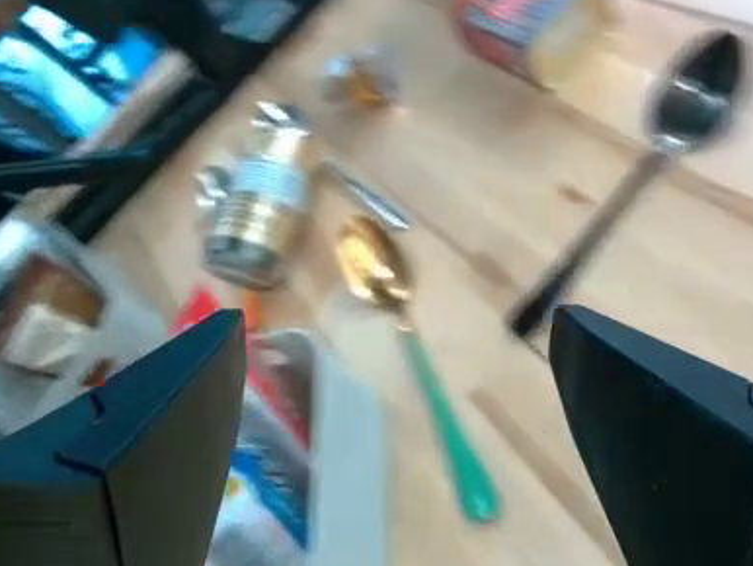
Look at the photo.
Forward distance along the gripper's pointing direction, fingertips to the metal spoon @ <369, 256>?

28.1 centimeters forward.

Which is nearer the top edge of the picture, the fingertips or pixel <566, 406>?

The fingertips.

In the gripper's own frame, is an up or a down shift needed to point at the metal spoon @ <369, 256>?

Down.

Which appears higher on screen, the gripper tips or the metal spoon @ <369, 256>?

The metal spoon @ <369, 256>.

